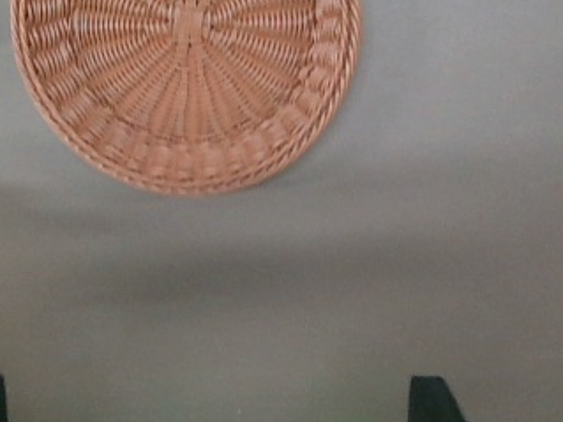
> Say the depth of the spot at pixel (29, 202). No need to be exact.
about 26 inches
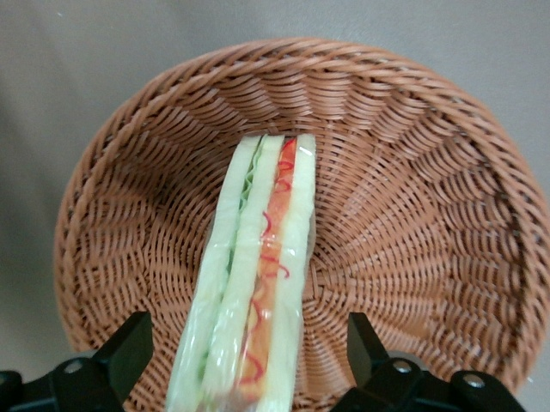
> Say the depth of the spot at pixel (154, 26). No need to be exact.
about 8 inches
